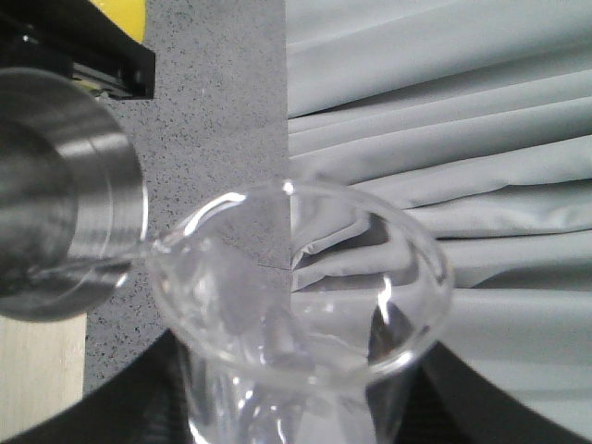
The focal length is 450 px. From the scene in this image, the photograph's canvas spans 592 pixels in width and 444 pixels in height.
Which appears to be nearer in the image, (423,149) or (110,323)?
(110,323)

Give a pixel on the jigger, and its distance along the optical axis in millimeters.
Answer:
(55, 212), 104 millimeters

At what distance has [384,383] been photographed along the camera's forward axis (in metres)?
0.106

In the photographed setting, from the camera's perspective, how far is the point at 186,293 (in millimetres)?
101

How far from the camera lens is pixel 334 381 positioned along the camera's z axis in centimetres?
8.3

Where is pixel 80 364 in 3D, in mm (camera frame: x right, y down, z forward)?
(-119, 82, 247)

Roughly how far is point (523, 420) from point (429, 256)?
41.2 centimetres

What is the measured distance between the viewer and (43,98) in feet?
0.297

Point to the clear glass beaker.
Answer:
[296, 296]

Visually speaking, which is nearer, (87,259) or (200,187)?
(87,259)

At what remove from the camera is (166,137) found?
0.363 meters

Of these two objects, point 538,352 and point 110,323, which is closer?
point 110,323

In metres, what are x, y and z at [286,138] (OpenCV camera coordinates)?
(-0.017, -0.097, 0.592)

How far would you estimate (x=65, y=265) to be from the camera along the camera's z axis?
103 millimetres

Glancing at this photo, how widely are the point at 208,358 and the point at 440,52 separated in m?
0.523

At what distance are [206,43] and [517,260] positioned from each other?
37.2cm

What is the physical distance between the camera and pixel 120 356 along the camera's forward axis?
0.298 m

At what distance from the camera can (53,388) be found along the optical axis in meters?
0.231

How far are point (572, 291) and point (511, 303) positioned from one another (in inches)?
2.32
